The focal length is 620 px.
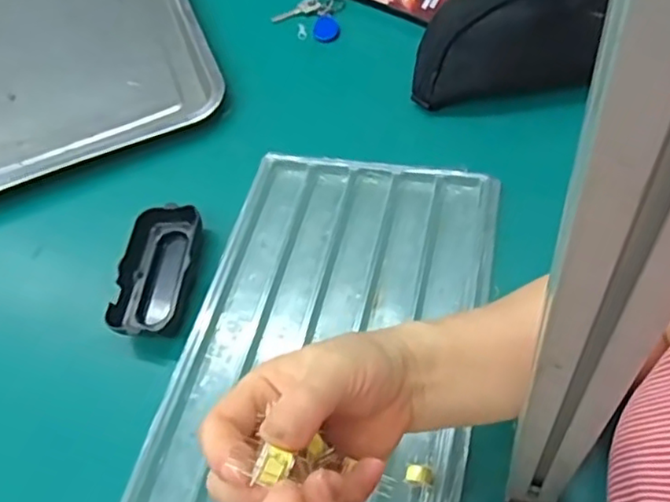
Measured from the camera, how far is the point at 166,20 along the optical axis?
26.51 inches

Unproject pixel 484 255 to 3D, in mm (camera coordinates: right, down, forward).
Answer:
(118, 4, 473)

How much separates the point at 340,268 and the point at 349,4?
0.319 meters

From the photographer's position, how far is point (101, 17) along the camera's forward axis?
2.339 feet

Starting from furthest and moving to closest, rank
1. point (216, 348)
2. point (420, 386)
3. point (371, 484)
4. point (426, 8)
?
point (426, 8), point (216, 348), point (420, 386), point (371, 484)

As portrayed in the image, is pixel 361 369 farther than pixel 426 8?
No

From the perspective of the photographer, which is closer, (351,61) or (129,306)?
(129,306)

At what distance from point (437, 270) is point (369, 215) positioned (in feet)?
0.252

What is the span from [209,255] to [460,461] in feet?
0.873

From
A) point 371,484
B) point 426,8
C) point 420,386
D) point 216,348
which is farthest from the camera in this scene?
point 426,8

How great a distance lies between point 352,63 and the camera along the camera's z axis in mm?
625

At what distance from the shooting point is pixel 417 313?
463 millimetres

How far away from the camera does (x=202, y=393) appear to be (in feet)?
1.531

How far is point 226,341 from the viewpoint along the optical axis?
0.490 meters

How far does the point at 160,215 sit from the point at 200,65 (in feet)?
0.600

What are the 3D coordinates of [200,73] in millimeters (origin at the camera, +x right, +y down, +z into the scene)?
(-129, -175, 624)

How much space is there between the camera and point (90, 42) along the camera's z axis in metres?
0.697

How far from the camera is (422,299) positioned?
468 mm

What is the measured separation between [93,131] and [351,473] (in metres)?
0.474

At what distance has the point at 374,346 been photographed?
30.1 cm

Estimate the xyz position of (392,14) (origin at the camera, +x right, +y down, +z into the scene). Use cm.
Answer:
(6.1, -24.7, 63.0)

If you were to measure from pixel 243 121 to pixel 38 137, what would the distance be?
0.191 m
